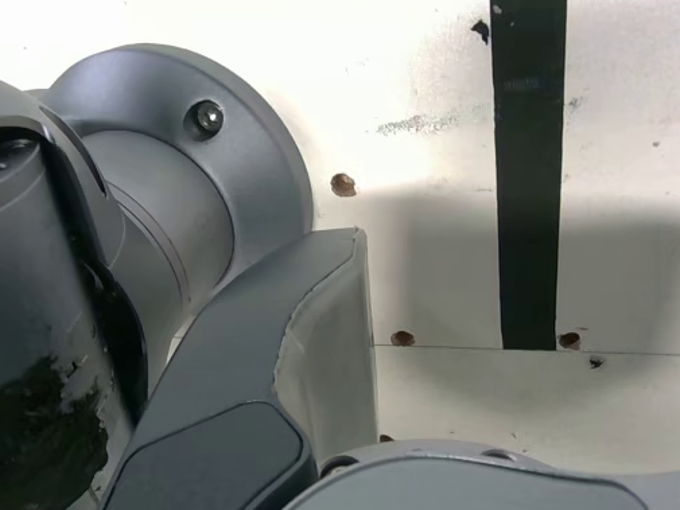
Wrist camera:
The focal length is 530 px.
measured distance the surface at (268, 178) to the surface at (208, 458)	0.12 m.
the surface at (397, 94) range from camera	0.17 m.
lens-to-surface at (353, 53) distance	0.16 m.
further back: the surface at (537, 372) or the surface at (268, 178)	The surface at (537, 372).
the surface at (208, 458) depth (from camera)	0.07 m.
est. distance the surface at (55, 448) to the surface at (353, 53)	0.13 m.
depth at the surface at (426, 269)	0.20 m.
the surface at (55, 448) camera range	0.11 m.
